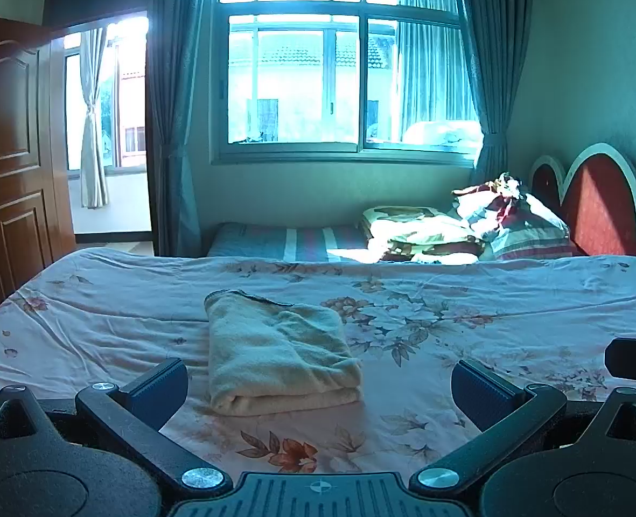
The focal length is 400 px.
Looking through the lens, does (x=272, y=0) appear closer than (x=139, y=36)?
Yes

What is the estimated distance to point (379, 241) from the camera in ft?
6.261

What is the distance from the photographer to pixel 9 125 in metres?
1.752

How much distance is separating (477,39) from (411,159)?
88.4cm

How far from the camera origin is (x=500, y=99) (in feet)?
7.133

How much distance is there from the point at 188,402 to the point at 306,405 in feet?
0.527

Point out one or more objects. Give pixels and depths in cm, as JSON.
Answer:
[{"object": "floral bedsheet", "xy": [483, 323], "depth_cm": 72.4}, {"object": "folded cream garment", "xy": [279, 358], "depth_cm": 52.8}]

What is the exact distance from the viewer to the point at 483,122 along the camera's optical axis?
2225 mm

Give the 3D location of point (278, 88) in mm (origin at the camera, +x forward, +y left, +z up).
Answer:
(2338, 244, 1053)

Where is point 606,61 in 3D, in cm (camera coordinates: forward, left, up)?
(151.7, -150.5, 104.5)

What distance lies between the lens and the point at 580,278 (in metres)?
0.905

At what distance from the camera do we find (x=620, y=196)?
1.517 m

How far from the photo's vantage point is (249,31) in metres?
2.166

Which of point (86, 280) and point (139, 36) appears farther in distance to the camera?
point (139, 36)

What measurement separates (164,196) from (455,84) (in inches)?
76.37

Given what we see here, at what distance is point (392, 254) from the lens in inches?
70.75

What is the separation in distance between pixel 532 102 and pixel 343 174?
1.347 meters

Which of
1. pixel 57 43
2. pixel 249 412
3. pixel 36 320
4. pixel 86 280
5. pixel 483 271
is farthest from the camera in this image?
pixel 57 43
